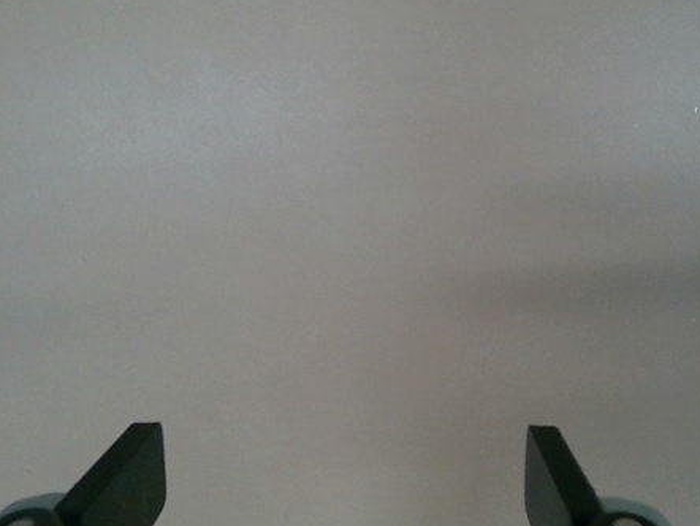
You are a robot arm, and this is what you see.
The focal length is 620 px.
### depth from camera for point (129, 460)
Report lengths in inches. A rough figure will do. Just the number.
5

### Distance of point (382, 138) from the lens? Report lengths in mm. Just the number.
593

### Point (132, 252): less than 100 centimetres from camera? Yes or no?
yes

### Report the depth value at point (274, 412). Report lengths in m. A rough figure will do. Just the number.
0.65

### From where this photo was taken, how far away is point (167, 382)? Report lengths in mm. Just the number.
658

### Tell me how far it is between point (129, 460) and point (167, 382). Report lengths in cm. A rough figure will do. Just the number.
55

